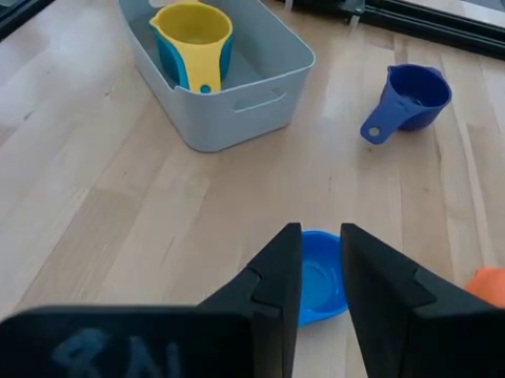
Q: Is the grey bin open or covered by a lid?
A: The grey bin is open, with no lid on it.
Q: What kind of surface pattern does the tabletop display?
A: The tabletop displays a light wood grain arranged in long planks or strips.
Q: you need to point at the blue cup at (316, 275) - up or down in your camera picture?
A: Down
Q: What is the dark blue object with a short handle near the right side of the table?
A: It is a dark blue plastic measuring cup.
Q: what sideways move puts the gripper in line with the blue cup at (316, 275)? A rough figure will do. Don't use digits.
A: Right: fifteen millimetres
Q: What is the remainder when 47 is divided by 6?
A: The remainder is 5.
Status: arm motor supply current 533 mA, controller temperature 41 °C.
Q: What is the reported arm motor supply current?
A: The reported arm motor supply current is 533 mA.
